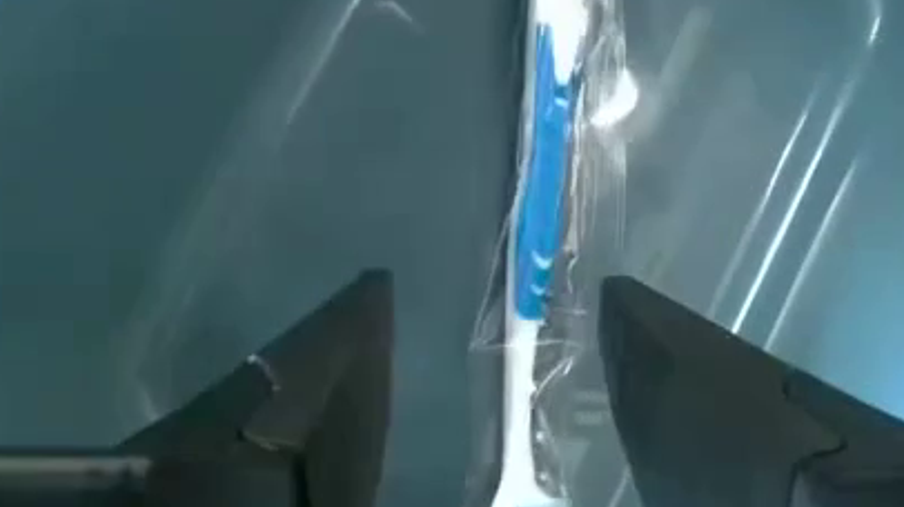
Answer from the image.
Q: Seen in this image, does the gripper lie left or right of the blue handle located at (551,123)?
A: Left
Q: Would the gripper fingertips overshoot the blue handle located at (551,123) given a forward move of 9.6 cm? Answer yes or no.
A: Yes
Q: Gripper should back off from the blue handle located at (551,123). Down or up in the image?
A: Down
